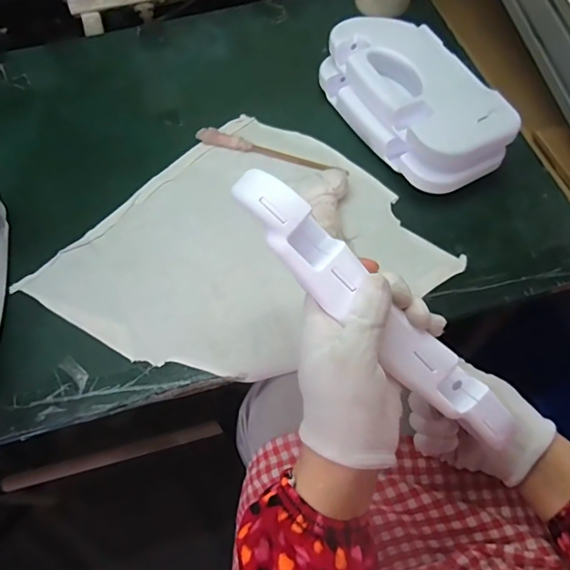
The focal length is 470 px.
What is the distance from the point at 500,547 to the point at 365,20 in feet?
1.979

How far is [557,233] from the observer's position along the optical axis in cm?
52.6

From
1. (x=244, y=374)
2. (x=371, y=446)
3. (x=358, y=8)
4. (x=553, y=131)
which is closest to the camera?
(x=371, y=446)

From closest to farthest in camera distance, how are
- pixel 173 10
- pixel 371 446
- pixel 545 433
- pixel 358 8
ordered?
pixel 371 446 → pixel 545 433 → pixel 358 8 → pixel 173 10

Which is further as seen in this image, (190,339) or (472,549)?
(190,339)

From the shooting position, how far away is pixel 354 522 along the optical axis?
0.276m

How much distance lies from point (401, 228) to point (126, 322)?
12.87 inches

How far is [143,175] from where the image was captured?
606mm

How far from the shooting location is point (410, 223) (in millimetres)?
546

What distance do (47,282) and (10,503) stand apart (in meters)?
0.717

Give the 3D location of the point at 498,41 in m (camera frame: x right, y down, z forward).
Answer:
(0.337, -0.385, 0.738)

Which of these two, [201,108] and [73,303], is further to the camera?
[201,108]

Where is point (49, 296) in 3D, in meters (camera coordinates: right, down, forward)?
(-0.264, 0.013, 0.525)

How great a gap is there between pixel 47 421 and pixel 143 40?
1.891 ft

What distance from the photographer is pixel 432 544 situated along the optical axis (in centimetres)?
40.1

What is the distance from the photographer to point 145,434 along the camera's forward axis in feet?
3.710

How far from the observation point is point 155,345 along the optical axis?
0.490 m

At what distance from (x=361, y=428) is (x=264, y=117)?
491mm

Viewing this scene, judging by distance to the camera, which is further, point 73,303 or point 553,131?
point 553,131

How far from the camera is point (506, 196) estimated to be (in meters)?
0.555

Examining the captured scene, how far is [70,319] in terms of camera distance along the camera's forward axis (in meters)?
0.510

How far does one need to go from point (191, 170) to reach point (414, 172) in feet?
0.913

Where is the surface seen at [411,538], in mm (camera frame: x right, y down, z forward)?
(111, 222, 409)
